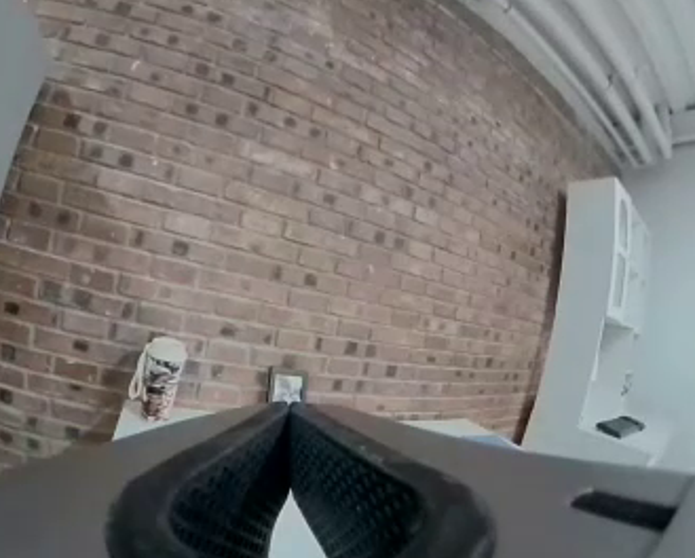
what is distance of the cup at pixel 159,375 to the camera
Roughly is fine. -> 23in
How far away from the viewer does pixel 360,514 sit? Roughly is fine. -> 3in
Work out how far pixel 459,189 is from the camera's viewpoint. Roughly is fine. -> 46in
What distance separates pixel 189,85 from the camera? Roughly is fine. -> 25in
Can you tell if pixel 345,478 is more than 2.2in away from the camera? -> yes
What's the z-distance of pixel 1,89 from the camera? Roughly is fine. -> 11in
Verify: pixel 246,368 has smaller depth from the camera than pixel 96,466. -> no
